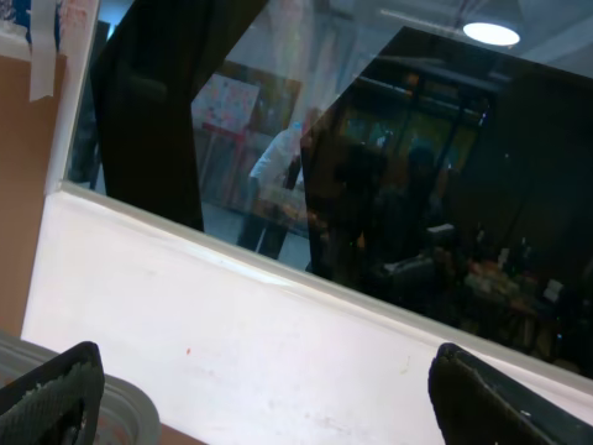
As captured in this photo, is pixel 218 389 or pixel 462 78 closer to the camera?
pixel 462 78

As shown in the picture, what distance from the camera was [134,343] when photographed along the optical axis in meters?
0.739

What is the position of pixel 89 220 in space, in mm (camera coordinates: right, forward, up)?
(-380, 707, 3)

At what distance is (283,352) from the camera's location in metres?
0.707

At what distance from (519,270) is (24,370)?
0.711 meters

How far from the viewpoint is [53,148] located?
68.6 centimetres

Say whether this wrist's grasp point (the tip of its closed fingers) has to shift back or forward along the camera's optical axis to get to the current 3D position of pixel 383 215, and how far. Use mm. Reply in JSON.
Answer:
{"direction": "forward", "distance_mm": 576}

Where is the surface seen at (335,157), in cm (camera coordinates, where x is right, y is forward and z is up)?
(6.2, 66.1, 10.5)

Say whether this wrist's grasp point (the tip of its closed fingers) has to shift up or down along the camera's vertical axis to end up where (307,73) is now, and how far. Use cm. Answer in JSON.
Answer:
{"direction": "up", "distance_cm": 27.0}

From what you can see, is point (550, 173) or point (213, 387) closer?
point (550, 173)

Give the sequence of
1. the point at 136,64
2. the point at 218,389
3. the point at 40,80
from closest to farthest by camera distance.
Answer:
the point at 40,80
the point at 136,64
the point at 218,389

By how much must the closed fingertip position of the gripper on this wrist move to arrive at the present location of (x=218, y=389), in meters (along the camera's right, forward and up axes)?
(-0.138, 0.640, -0.278)

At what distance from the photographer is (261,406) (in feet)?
2.394

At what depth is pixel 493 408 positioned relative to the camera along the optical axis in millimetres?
73

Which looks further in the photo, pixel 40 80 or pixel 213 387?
pixel 213 387

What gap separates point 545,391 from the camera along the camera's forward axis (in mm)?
669

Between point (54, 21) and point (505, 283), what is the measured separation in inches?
32.94

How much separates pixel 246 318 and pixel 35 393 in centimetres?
65.3

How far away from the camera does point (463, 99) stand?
62.6 centimetres

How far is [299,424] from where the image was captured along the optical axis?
726 mm

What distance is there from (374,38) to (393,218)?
11.00 inches

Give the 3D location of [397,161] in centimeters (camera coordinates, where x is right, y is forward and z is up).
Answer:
(15.8, 65.2, 9.7)

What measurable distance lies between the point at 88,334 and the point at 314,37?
677mm

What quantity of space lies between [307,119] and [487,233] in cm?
33.9

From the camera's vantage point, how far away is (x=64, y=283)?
73.6 cm

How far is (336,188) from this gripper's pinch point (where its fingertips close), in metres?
0.587

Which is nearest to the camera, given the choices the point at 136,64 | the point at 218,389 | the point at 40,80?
the point at 40,80
